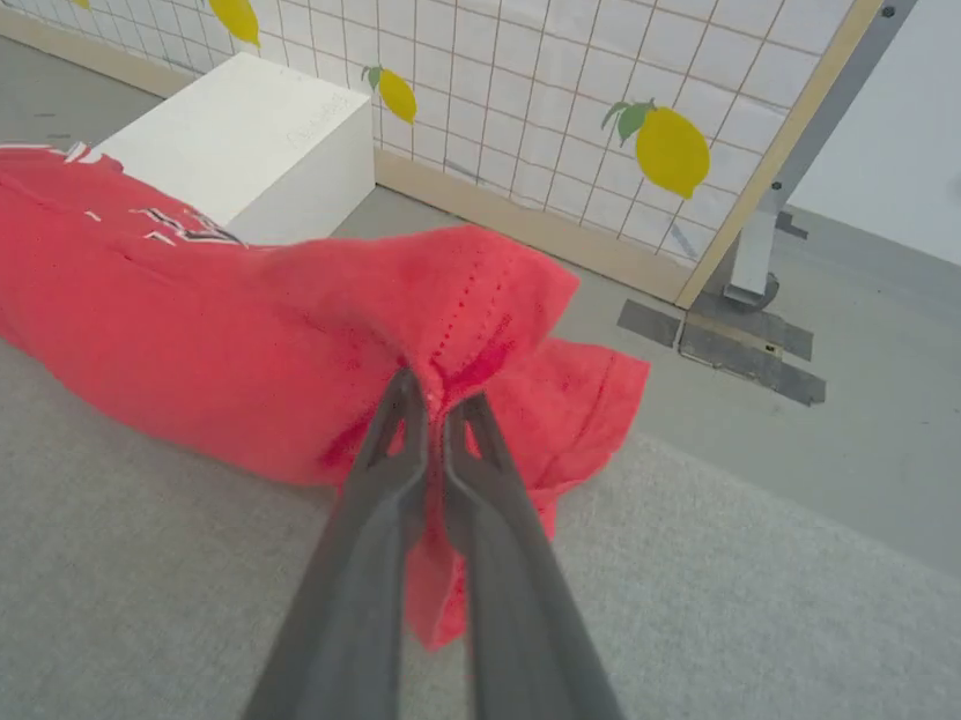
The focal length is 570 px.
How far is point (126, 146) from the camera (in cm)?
68.3
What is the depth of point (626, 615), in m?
0.18
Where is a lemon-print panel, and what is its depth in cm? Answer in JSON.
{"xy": [600, 32], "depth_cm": 56.0}
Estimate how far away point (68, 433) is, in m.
0.21
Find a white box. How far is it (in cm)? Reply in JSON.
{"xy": [253, 149], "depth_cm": 68.4}
